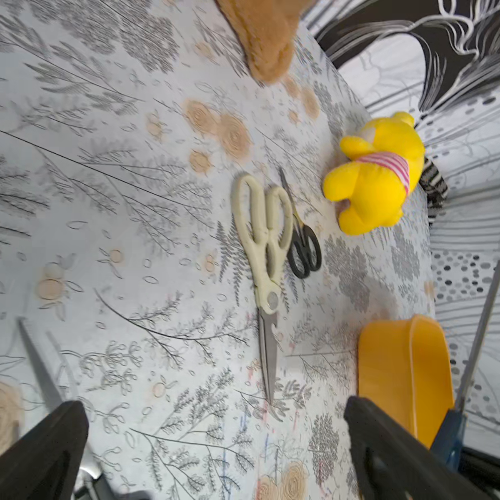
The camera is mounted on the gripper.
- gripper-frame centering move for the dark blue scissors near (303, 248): right 10 cm, then down 5 cm
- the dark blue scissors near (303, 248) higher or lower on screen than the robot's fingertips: higher
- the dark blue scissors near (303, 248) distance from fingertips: 25 cm
